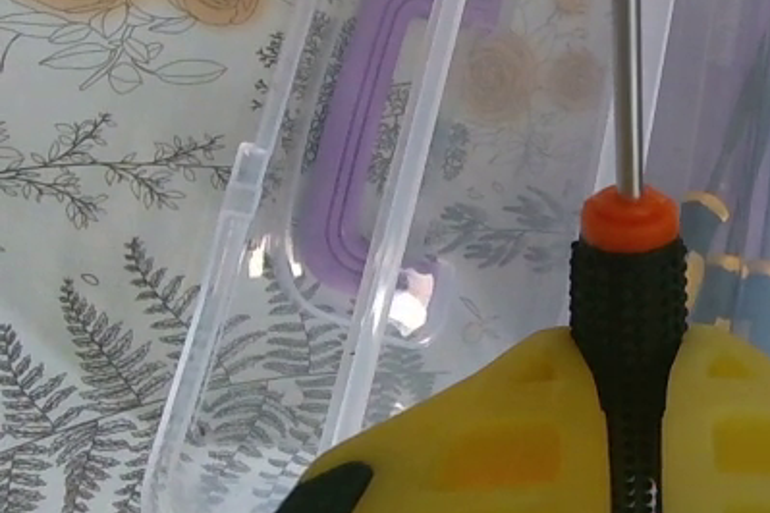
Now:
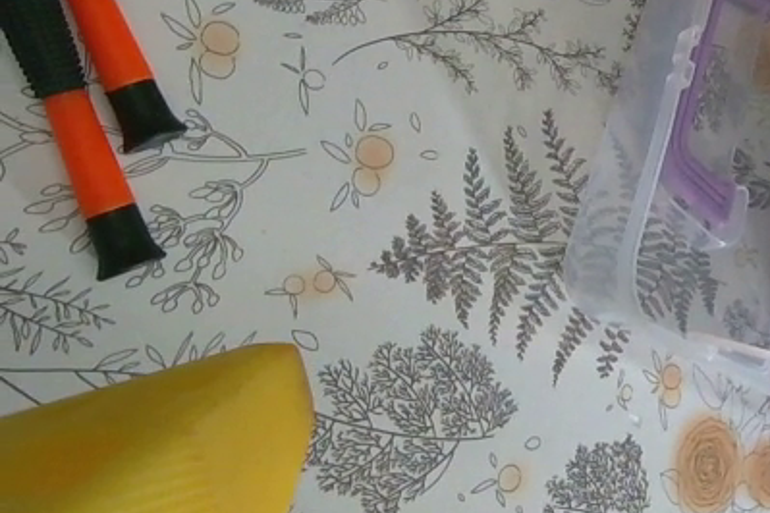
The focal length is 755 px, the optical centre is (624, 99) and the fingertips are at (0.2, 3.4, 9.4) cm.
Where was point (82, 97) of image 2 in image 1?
out of view
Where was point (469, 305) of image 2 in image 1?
out of view
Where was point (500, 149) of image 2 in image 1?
[56, 311]
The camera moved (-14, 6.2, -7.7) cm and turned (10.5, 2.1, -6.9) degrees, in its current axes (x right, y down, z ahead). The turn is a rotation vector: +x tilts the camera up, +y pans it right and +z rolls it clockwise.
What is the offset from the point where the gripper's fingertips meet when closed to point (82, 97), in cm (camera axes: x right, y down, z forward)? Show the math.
Match in image 1: out of view, so can't triangulate
Estimated depth ~ 19.0 cm
Right of the camera ~ -13.8 cm
Down from the camera ~ -0.1 cm
Offset = (right, down, depth) - fingertips = (-13.8, -0.1, 19.0) - (0.2, 3.4, 9.4) = (-14.0, -3.5, 9.6) cm
Would closing now pinch that exact spot? no
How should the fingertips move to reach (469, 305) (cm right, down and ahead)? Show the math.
Match in image 1: out of view, so can't triangulate
Estimated depth ~ 26.0 cm
Right of the camera = (x - centre x) * depth / focal length = (469 - 624) * 26.0 / 755 = -5.3 cm
Down from the camera = (y - centre y) * depth / focal length = (305 - 99) * 26.0 / 755 = 7.1 cm
Offset = (right, down, depth) - fingertips = (-5.3, 7.1, 26.0) - (0.2, 3.4, 9.4) = (-5.5, 3.7, 16.6) cm
Would closing now pinch that exact spot? no
